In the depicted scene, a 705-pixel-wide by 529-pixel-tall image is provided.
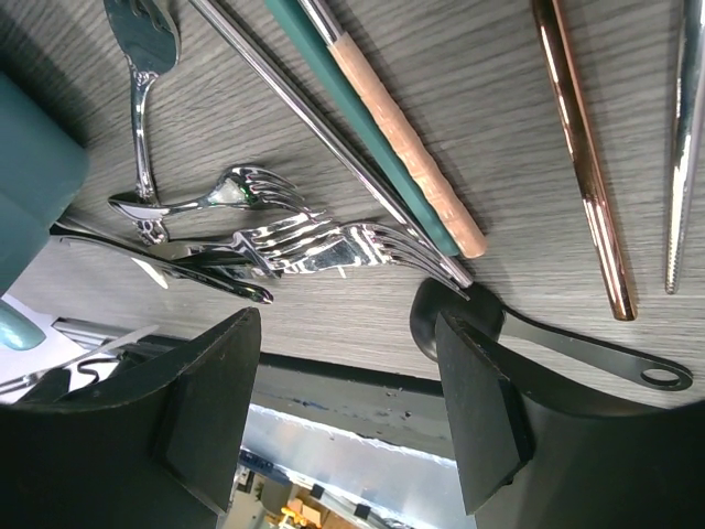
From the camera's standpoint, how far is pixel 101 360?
56.6cm

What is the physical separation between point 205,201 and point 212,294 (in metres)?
0.12

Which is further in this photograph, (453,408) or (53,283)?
(53,283)

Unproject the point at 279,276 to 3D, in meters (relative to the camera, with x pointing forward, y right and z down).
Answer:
(0.209, -0.036, 0.006)

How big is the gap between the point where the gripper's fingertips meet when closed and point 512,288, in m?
0.06

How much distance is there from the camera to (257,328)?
146 mm

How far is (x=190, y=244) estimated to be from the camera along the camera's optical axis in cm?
24.3

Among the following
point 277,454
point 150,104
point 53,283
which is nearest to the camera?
point 150,104

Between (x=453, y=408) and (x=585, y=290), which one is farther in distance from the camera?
(x=585, y=290)

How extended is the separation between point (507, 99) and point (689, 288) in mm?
81

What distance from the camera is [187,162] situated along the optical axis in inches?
7.35

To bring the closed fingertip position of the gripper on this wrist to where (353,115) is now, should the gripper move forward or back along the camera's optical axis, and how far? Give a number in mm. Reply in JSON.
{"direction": "back", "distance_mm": 27}

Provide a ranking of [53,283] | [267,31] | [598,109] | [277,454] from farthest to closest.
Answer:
[277,454] > [53,283] > [267,31] > [598,109]

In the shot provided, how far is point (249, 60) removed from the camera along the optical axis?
124mm

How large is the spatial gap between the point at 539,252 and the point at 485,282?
28 millimetres

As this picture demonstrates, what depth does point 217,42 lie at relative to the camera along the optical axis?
13.0 centimetres

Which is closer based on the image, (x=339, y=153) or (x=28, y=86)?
(x=339, y=153)

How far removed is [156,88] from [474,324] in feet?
0.48

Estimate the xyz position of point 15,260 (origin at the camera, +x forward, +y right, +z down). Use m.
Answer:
(0.159, -0.126, -0.001)

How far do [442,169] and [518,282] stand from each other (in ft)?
0.18

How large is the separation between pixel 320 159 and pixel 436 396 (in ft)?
0.59

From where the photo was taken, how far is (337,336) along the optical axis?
0.26 metres

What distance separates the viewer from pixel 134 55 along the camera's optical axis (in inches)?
5.73

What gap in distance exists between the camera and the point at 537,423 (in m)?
0.07

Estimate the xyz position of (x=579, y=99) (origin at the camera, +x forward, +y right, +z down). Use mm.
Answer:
(95, 50, -37)

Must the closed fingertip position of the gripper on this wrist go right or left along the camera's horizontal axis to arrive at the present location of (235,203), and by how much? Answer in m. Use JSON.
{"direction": "left", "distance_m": 0.050}

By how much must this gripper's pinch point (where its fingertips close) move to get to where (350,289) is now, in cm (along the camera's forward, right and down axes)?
(6.3, 0.1, -0.6)
